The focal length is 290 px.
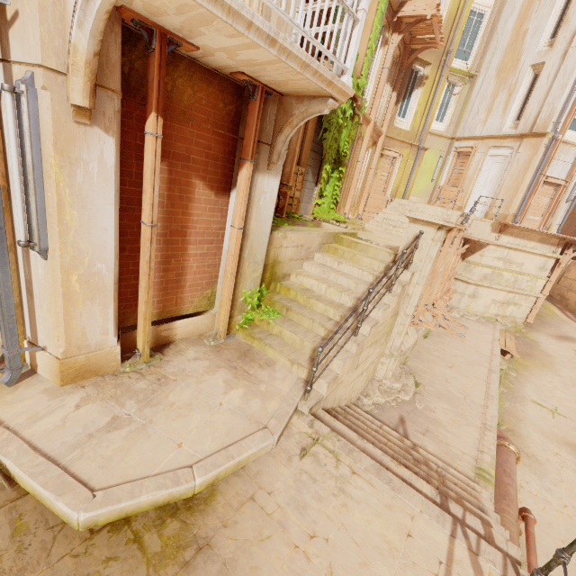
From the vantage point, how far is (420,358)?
10062mm

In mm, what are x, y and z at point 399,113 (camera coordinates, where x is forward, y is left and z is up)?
(16094, -6211, 9732)

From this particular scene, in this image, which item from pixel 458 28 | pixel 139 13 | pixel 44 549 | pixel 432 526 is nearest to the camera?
pixel 44 549

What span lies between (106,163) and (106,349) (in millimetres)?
2486

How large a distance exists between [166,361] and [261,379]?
158 centimetres

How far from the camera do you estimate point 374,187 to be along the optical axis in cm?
1689

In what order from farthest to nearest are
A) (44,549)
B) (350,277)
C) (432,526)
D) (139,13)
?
(350,277)
(432,526)
(139,13)
(44,549)

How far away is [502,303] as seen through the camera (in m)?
15.8

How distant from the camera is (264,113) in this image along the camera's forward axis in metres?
4.53

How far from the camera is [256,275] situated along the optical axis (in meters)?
5.82

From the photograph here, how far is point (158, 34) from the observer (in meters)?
3.08

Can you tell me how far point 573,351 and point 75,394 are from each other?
64.6ft

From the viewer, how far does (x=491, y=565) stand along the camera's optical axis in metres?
3.07

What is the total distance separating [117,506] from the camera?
8.82 feet

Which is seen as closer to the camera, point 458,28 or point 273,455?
point 273,455

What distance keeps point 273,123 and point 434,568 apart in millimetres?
6084

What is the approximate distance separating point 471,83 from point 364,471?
944 inches

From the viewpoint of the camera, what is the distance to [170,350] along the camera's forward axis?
16.5 feet

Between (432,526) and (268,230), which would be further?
(268,230)

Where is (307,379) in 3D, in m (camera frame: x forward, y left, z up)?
(5.02, -0.34, -1.59)

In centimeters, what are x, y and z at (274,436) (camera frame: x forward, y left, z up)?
(379, 17, -195)

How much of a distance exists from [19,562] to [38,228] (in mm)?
3028

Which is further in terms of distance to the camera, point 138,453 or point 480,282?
point 480,282
